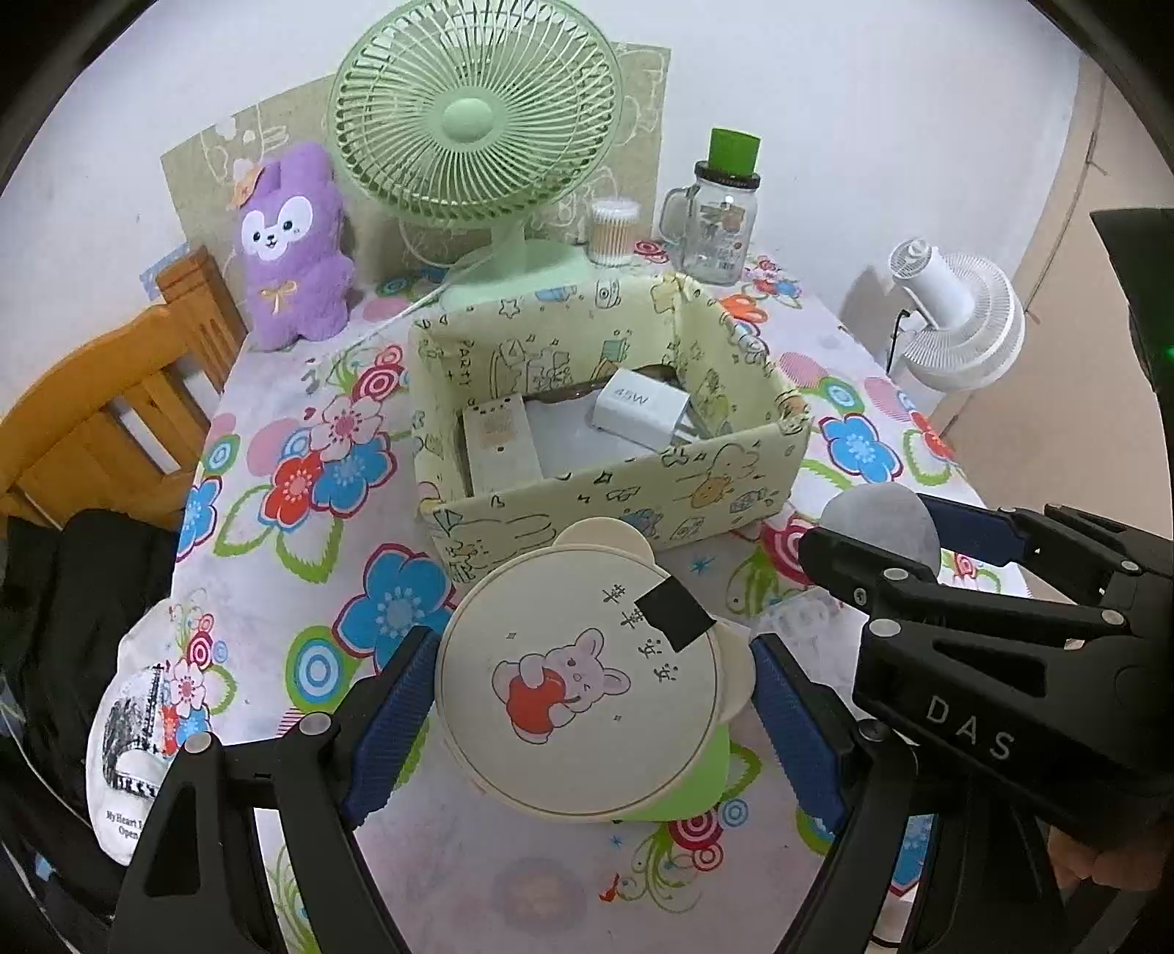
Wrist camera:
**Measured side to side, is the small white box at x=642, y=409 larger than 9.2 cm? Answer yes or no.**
no

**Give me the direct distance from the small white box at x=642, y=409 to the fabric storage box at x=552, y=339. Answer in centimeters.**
7.7 cm

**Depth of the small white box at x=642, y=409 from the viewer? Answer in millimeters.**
294 mm

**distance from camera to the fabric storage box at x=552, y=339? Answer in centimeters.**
28.7 cm

